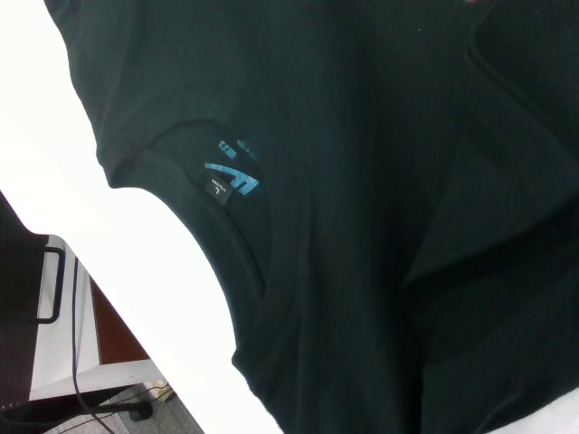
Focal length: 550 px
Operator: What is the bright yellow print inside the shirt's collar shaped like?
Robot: The print is blue, not yellow.
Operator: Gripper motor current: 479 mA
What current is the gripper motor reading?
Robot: The gripper motor current reads 479 mA.
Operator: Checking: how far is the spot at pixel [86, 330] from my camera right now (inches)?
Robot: Around 26.3 inches.
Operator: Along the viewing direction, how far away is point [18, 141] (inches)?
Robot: Looks like 17.2 inches.
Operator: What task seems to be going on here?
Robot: Probably folding or laying out clothing.
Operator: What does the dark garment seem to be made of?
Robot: It seems to be made of soft knit fabric, such as cotton.
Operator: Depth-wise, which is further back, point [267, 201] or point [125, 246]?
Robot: Point [125, 246] is further.
